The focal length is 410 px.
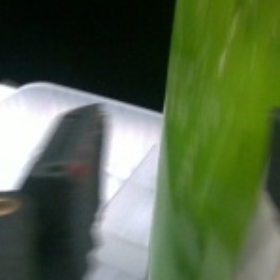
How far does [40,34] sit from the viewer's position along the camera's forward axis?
4.253ft

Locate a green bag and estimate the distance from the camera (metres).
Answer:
[239, 89], 0.122 metres

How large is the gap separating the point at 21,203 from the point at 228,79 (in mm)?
76

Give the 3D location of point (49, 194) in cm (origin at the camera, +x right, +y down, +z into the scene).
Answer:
(-1.7, 1.0, 7.6)

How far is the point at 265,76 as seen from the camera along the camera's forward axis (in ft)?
0.392

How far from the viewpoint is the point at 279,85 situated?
4.76 inches

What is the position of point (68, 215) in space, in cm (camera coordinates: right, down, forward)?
(-1.3, 1.4, 7.8)

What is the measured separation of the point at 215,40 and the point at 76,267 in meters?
0.076

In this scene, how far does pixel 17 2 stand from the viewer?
50.36 inches

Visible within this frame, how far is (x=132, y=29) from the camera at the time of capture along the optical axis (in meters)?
1.129

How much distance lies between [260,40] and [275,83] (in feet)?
0.046

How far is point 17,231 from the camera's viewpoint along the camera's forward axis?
6.4 centimetres

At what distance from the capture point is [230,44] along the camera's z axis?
0.119 metres

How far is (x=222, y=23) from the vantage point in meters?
0.119
